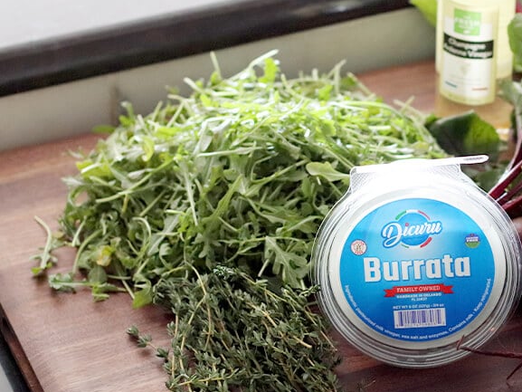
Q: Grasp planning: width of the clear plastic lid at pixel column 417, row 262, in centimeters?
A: Around 11.4 cm across.
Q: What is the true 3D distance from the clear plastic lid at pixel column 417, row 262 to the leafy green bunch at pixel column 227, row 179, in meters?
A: It's about 0.135 m.
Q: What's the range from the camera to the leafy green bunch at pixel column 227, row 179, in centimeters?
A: Around 91.7 cm.
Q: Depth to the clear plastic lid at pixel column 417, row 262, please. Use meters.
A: It's 0.860 m away.
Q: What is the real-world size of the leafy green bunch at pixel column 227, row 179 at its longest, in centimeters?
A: It's 24.1 cm long.
